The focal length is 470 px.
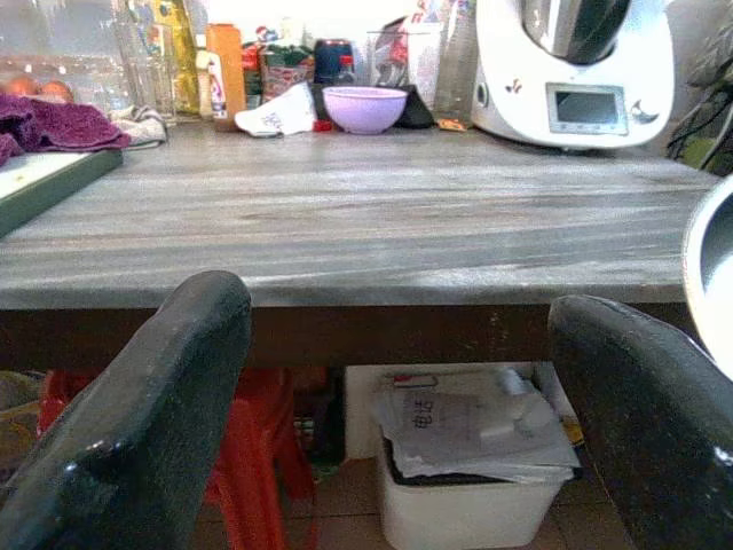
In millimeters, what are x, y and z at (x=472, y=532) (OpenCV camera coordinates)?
(179, 462, 823)

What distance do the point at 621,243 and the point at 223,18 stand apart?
729mm

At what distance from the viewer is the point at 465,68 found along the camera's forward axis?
2.732 ft

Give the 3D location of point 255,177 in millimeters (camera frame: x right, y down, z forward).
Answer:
(-124, -102, 498)

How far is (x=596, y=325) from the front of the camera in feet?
0.279

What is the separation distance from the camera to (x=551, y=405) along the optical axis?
86.9cm

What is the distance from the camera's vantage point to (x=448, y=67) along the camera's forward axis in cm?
83.4

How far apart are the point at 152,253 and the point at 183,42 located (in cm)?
58.3

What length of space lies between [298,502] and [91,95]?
79.8cm

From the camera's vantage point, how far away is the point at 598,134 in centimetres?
65.1

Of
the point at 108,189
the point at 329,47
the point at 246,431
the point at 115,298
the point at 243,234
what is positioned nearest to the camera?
the point at 115,298

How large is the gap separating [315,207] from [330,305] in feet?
0.465

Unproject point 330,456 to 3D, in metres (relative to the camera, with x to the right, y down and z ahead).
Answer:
(-0.089, 0.396, 0.999)

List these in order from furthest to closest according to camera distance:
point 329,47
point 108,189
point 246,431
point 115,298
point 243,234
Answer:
point 329,47 → point 246,431 → point 108,189 → point 243,234 → point 115,298

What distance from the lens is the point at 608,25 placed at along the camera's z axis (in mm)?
639

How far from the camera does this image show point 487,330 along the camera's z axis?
32.0cm

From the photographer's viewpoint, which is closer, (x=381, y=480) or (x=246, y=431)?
(x=246, y=431)

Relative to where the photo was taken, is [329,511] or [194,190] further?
[329,511]

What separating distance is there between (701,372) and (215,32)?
73.5cm

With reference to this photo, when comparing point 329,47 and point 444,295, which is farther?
point 329,47

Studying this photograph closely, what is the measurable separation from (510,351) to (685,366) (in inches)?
10.81

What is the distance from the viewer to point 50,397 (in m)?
0.541

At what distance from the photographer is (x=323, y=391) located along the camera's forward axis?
0.945 m
